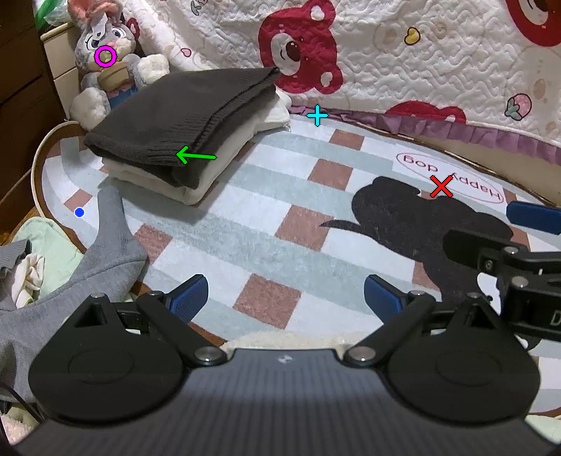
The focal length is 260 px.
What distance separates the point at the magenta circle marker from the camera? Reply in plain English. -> Approximately 49.4cm.
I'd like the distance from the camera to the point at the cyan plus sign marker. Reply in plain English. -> I'd say 60.3cm.
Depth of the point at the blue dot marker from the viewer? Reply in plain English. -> About 40.2cm from the camera.
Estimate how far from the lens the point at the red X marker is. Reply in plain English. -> Depth: 44.8cm.
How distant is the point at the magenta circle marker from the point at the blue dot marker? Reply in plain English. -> ~45.4cm
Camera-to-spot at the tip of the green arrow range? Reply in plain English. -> I'd estimate 30.4cm.
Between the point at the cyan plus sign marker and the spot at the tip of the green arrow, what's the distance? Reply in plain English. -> Estimated: 40.5cm.
